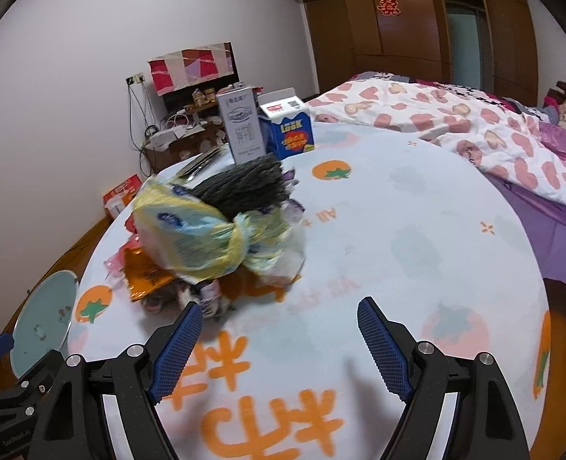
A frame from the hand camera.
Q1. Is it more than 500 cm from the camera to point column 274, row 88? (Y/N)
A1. N

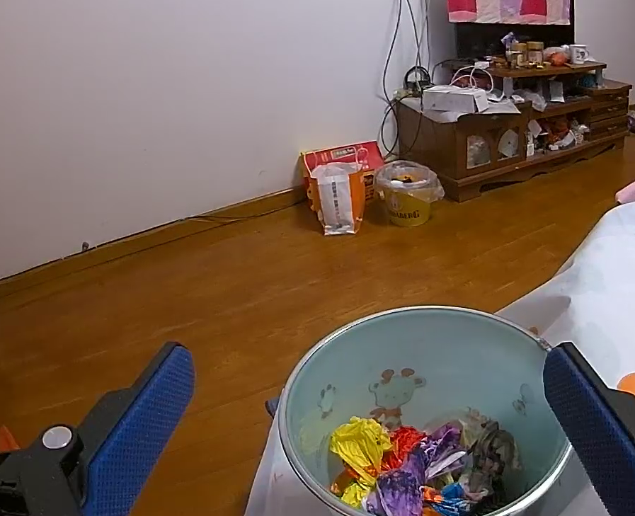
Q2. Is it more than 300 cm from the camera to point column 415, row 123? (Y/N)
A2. N

